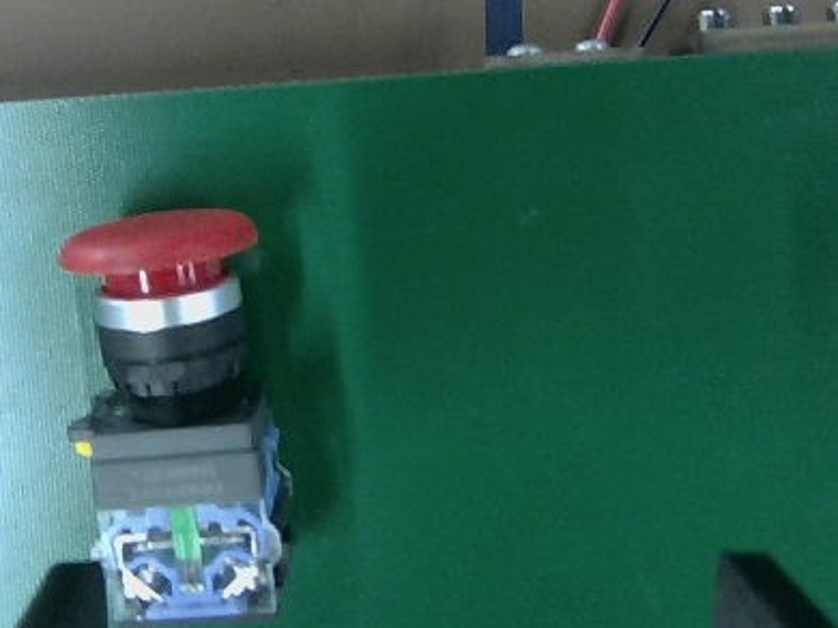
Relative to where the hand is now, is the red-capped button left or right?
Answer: Pretty sure it's left.
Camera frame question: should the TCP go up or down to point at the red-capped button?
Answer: The gripper should go up.
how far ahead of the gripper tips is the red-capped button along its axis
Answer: That'd be 4.5cm.
